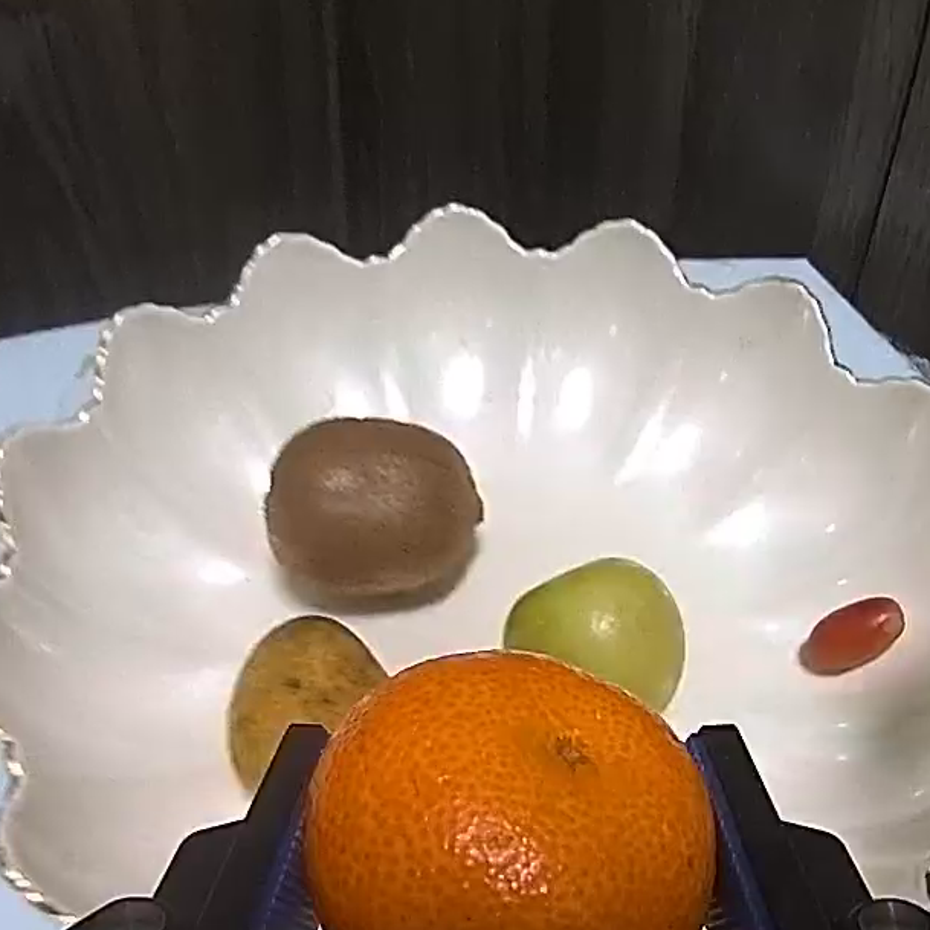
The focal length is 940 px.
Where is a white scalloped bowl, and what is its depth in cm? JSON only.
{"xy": [674, 419], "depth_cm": 32.2}
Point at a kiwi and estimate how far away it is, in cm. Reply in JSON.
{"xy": [371, 513], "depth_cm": 25.5}
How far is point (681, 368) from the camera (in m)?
0.32
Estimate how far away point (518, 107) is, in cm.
52.3
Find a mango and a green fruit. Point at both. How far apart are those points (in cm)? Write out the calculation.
Mango: at (293, 692), depth ~ 22.4 cm
Green fruit: at (599, 622), depth ~ 23.0 cm
Offset across the image ~ 7.7 cm
Depth offset = 23.0 - 22.4 = 0.6 cm
Straight-line distance = sqrt(offset across the image**2 + depth offset**2) = sqrt(7.7**2 + 0.6**2) = 7.7 cm
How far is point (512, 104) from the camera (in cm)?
52.3
